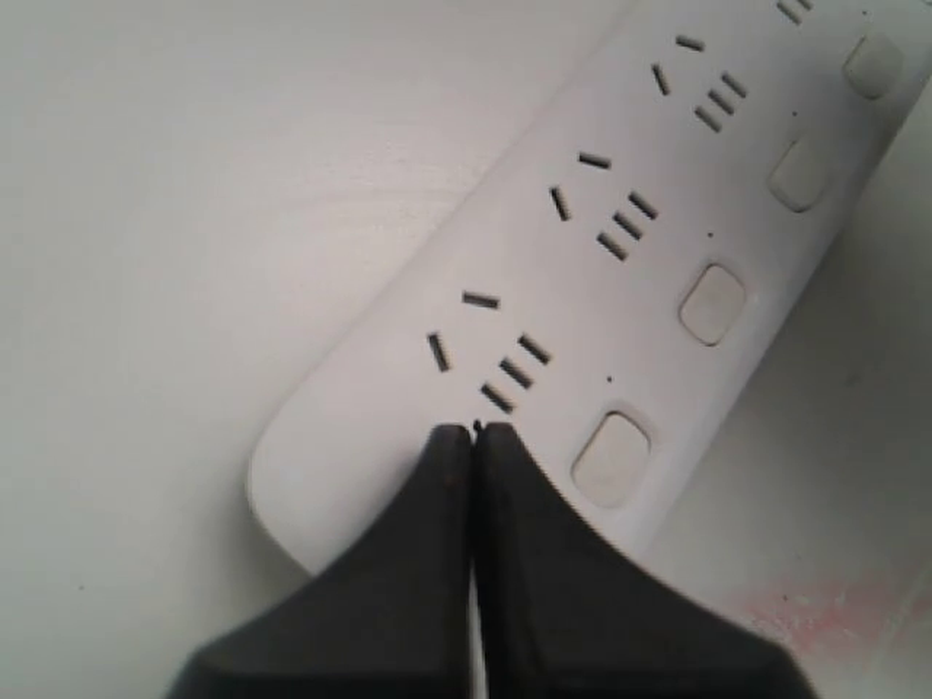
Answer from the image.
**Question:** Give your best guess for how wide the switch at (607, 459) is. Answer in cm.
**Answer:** Close to 1.2 centimetres.

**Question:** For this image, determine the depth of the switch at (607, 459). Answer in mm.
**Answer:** 144 millimetres.

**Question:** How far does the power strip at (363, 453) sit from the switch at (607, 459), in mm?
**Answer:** The distance is about 49 millimetres.

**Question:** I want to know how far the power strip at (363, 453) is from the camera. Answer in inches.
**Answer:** Estimated at 5.1 inches.

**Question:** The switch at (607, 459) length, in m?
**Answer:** Roughly 0.018 metres at its longest.

